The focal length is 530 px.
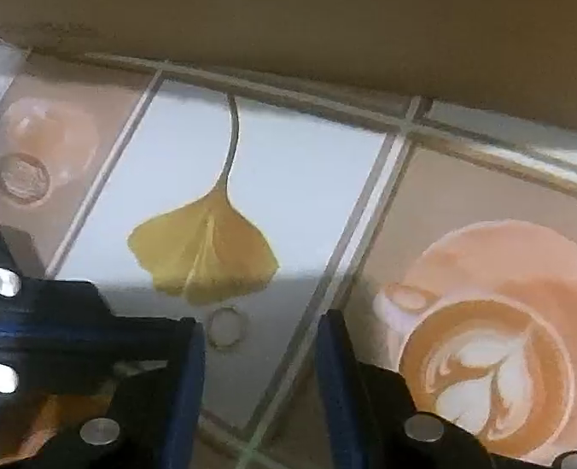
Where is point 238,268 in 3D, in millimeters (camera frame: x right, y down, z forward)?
(-14, 10, 150)

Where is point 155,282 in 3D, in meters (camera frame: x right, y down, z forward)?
(-0.041, 0.015, 0.159)

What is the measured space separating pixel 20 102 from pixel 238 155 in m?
0.129

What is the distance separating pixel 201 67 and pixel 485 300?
125mm

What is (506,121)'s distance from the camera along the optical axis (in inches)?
5.27

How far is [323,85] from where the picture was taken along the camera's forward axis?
0.159 m

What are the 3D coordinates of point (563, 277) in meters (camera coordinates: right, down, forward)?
(0.068, 0.011, 0.117)

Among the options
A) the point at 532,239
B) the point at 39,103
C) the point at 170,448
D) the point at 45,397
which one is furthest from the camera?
the point at 39,103

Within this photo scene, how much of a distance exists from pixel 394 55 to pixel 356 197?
0.040m

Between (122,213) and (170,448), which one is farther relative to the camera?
(122,213)

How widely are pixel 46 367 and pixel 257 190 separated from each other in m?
0.079

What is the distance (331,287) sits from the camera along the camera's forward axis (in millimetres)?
139

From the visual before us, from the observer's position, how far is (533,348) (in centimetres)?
11.5

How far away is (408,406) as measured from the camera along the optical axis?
89 millimetres

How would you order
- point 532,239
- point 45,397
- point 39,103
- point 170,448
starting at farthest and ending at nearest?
point 39,103
point 45,397
point 532,239
point 170,448

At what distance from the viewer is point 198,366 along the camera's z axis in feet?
0.356

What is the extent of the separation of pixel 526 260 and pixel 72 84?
0.189 meters

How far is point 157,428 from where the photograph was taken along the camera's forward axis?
8.2 centimetres

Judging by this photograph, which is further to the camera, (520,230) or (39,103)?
(39,103)

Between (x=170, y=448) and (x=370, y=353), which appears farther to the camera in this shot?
(x=370, y=353)

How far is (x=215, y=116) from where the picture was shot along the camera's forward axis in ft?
0.562

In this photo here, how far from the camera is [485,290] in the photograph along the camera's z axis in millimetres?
124

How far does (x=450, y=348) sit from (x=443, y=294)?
1.4 centimetres
